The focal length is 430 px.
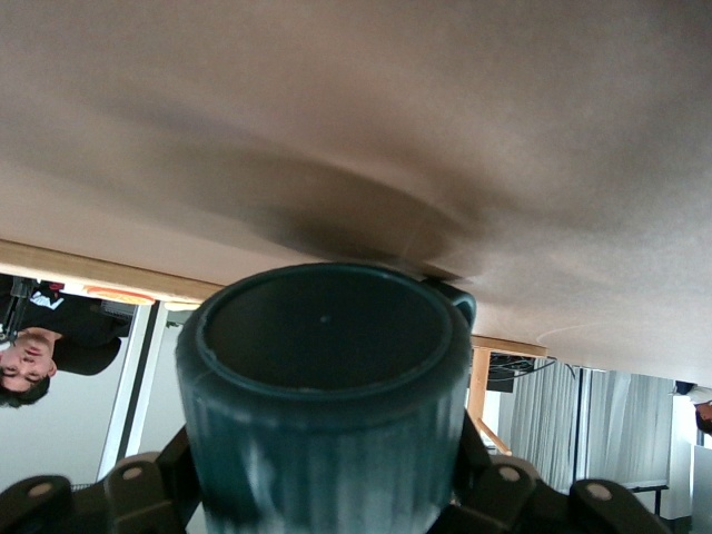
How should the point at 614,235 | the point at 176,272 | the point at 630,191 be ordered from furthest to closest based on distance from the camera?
the point at 176,272 → the point at 614,235 → the point at 630,191

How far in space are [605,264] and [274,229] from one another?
0.093 metres

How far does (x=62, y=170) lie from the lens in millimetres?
106

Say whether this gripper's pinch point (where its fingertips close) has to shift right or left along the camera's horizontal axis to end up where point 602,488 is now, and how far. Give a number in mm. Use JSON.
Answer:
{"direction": "right", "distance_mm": 67}

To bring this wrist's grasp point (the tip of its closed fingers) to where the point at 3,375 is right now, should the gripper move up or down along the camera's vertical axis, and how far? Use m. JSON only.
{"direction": "down", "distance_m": 0.289}

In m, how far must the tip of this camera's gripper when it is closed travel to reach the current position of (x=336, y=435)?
0.088

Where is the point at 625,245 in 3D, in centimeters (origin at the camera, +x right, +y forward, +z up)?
(5.8, 9.3, 0.6)

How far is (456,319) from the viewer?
109 millimetres

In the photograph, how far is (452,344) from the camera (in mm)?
101

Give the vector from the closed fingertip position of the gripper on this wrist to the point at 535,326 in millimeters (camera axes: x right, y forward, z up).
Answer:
(127, 121, 26)

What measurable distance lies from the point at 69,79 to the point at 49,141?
34 millimetres

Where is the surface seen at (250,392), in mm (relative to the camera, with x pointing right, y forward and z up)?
(-22, 87, -24)

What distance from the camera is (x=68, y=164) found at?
0.099 metres

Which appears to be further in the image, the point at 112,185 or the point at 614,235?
the point at 112,185

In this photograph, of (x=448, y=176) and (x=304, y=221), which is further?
(x=304, y=221)

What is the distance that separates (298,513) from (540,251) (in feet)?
0.272

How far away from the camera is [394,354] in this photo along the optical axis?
9.8 cm

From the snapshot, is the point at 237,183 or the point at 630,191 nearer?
the point at 630,191

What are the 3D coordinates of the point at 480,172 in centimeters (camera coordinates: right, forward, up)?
(2.0, 7.0, 1.6)

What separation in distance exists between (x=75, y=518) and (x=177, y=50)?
107 mm

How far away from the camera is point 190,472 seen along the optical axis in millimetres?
124

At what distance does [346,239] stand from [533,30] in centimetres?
9.4

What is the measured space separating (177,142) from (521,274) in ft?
0.343

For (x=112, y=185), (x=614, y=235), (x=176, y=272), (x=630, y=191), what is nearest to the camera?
(x=630, y=191)

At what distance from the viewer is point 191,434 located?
0.101m

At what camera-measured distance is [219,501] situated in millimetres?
100

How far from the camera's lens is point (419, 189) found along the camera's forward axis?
0.081 metres
